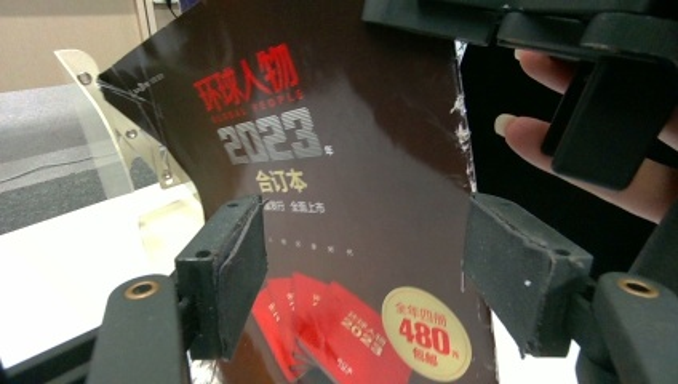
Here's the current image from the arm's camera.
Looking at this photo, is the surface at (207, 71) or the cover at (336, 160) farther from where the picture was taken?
the surface at (207, 71)
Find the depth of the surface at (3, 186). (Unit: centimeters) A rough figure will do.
127 cm
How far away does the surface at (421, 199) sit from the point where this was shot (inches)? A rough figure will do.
5 in
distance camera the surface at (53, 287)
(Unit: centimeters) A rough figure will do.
29 cm
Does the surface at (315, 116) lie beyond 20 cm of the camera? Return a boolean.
false
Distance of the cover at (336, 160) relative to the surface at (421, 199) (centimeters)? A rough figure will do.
4 cm
